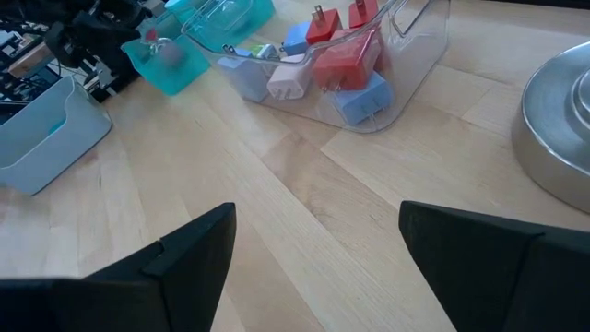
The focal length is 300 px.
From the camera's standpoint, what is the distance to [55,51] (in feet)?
1.351

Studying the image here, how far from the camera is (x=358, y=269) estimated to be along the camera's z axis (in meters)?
0.208

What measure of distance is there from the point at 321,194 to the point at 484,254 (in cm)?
19.3

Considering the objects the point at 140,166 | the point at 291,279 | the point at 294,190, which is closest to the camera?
the point at 291,279

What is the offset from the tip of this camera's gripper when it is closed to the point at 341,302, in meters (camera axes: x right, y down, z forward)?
(0.021, 0.075, 0.090)

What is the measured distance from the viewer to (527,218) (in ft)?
0.599

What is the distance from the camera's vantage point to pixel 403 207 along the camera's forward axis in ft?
0.348

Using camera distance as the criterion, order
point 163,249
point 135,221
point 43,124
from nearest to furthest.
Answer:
1. point 163,249
2. point 135,221
3. point 43,124

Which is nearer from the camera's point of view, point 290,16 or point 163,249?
point 163,249

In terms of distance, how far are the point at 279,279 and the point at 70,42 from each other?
0.453 m

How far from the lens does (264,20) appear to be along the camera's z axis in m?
0.519

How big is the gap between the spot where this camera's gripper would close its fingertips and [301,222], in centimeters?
14.4

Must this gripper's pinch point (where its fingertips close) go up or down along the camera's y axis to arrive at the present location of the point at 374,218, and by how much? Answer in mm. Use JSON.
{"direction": "down", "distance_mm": 22}

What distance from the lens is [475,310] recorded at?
0.233ft

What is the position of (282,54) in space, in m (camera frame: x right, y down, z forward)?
(-0.016, -0.155, 0.426)

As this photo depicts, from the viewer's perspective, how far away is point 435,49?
29.0 centimetres

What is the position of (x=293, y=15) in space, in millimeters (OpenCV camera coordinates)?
(0, -244, 489)

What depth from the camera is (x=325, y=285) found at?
21.1cm

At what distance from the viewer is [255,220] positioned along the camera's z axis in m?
0.271

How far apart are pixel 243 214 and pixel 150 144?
0.237 m

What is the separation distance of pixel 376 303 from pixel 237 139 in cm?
23.5

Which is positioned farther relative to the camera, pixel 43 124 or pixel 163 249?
pixel 43 124

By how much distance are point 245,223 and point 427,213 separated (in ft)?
0.681

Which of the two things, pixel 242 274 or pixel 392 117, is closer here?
pixel 242 274

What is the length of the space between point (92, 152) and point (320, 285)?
47.7 cm

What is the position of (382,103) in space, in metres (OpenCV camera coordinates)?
(0.082, -0.055, 0.276)

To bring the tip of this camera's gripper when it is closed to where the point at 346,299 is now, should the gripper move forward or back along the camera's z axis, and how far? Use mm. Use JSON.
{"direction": "forward", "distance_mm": 90}
